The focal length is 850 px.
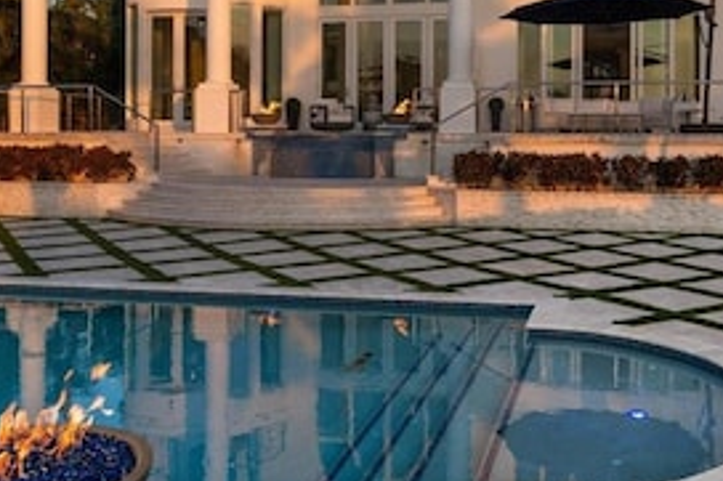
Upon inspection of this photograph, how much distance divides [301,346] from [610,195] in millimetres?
6661

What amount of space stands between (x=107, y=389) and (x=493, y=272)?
433 centimetres

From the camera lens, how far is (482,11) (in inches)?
715

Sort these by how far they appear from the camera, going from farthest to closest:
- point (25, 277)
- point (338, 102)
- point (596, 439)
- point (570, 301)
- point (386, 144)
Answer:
point (338, 102), point (386, 144), point (25, 277), point (570, 301), point (596, 439)

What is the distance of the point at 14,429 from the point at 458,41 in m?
12.3

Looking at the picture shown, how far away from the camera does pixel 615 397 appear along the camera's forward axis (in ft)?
18.3

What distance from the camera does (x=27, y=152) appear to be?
15137mm

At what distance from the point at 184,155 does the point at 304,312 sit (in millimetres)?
8059

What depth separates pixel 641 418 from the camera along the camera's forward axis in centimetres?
519

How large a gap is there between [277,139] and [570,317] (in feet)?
30.8

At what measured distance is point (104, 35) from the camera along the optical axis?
26.7 meters

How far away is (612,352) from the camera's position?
6399mm

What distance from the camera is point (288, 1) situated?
19.2 metres

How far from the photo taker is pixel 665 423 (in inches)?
200

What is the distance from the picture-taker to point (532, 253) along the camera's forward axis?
33.7ft

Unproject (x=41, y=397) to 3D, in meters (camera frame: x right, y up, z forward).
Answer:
(-2.12, -1.01, 6.24)

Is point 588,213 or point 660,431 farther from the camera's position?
point 588,213

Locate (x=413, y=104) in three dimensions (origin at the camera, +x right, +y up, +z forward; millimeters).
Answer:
(1100, 2808, 17153)

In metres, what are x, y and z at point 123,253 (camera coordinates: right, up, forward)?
(-2.88, -0.10, 11.05)

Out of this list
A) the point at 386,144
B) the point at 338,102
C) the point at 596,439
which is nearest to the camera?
the point at 596,439

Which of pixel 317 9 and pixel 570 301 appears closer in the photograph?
pixel 570 301

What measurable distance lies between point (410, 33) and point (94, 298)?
11896mm
